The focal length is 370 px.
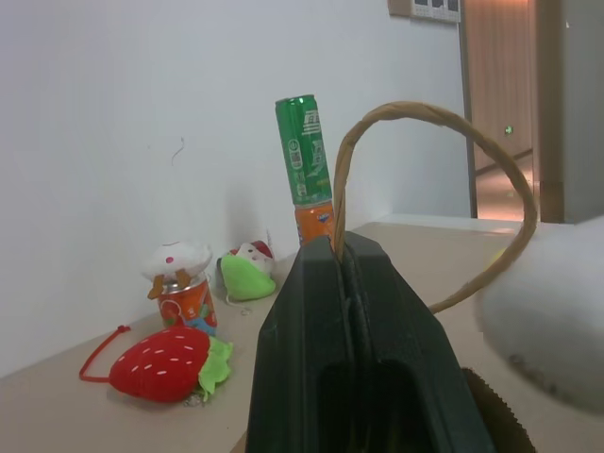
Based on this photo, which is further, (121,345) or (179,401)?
(121,345)

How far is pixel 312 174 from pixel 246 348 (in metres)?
0.236

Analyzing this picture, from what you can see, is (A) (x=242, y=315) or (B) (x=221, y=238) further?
(B) (x=221, y=238)

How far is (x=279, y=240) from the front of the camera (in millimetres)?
733

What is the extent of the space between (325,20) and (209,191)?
1.504 ft

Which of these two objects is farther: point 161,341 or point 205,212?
point 205,212

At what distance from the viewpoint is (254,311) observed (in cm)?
53.0

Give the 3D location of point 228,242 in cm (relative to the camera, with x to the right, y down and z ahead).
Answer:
(-12.9, 2.5, 66.6)

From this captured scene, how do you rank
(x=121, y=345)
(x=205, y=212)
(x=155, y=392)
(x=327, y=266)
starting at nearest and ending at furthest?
1. (x=327, y=266)
2. (x=155, y=392)
3. (x=121, y=345)
4. (x=205, y=212)

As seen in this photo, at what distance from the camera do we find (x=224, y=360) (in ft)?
1.294

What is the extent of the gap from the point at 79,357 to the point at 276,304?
0.533 metres

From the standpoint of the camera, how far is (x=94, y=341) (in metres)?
0.530

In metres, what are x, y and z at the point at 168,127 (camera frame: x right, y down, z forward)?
(-0.211, -0.159, 0.590)

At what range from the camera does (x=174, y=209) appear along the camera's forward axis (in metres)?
0.602

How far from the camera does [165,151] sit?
1.932ft

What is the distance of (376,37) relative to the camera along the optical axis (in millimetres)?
883

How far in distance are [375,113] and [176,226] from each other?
56.1cm

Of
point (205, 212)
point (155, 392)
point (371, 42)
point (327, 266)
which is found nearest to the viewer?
point (327, 266)

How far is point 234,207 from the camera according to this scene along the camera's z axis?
2.196 feet

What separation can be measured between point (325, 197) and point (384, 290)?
44.2 cm

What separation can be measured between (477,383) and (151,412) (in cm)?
37.5

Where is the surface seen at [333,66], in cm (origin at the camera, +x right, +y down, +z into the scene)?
(6.9, -35.1, 80.8)

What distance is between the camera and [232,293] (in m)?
0.562
